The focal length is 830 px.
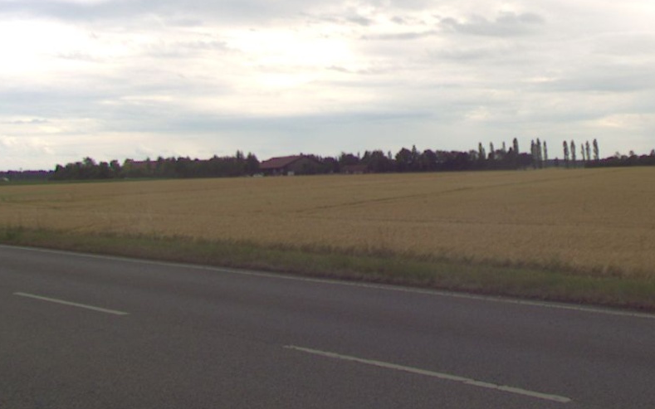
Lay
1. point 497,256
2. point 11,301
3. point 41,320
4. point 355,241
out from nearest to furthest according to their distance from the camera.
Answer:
point 41,320 < point 11,301 < point 497,256 < point 355,241

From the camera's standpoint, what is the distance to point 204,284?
1327 cm

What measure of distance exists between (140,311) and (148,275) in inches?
178

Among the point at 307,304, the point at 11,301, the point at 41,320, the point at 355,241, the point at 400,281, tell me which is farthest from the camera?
the point at 355,241

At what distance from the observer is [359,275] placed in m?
13.3

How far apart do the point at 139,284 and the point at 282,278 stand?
2266mm

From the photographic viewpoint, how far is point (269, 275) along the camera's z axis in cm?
1455

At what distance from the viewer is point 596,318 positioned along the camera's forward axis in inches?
359

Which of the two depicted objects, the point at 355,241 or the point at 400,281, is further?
the point at 355,241

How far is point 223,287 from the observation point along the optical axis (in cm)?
1273

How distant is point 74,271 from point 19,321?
6.21 m

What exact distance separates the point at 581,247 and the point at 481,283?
654 cm

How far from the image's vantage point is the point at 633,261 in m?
14.5

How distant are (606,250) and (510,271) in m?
4.52

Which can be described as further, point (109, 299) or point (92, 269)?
point (92, 269)

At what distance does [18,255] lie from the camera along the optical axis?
19.7 metres

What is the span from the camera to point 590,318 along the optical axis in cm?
909

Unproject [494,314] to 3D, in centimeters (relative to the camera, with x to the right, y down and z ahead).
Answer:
(195, 124, 955)

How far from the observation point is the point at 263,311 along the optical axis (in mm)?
9872

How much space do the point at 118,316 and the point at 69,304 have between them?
1.38m

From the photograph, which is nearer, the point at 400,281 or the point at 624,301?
the point at 624,301

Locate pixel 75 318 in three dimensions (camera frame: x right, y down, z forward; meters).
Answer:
(-2.86, 1.26, 9.79)

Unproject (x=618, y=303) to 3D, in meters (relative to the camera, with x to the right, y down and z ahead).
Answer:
(3.53, 1.16, 9.82)
